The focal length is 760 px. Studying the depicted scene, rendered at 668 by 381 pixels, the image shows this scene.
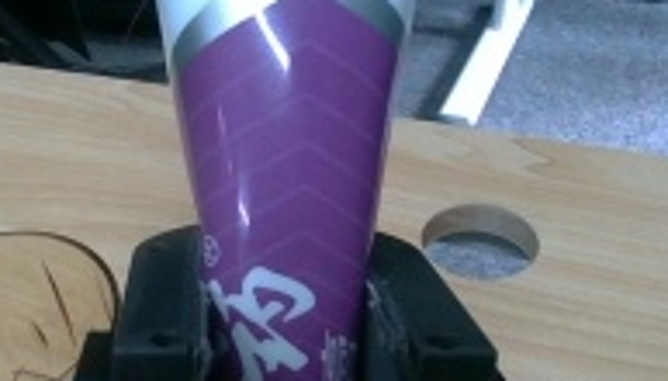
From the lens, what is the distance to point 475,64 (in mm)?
1568

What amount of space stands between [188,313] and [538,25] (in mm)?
1727

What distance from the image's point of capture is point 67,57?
165.4 centimetres

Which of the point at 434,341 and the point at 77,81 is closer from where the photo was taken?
the point at 434,341

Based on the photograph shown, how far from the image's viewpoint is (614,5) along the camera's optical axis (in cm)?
176.0

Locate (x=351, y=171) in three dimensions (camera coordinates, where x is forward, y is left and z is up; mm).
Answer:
(86, -2, 2)

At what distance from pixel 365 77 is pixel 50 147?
0.388 metres

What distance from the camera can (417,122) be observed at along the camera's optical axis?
0.431 metres

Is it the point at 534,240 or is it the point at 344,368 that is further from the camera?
the point at 534,240

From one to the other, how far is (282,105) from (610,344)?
262 mm

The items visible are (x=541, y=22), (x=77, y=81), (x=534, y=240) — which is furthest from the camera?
(x=541, y=22)

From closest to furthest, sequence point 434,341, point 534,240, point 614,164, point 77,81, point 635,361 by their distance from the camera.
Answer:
point 434,341 < point 635,361 < point 534,240 < point 614,164 < point 77,81

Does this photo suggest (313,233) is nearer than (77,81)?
Yes

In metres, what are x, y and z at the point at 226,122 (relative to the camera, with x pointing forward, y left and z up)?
(0.084, 0.012, 0.007)

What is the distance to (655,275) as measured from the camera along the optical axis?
338 millimetres

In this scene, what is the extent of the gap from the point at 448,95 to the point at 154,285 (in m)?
1.493

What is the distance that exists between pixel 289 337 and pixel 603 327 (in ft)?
0.848

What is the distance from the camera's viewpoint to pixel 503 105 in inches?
59.01

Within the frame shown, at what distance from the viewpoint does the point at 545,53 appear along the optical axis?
1.631 meters

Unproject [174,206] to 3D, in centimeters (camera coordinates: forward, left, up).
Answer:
(38.4, 8.3, -0.8)

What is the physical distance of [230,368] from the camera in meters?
0.086

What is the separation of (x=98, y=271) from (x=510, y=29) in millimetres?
1554

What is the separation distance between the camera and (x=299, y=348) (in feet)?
0.280
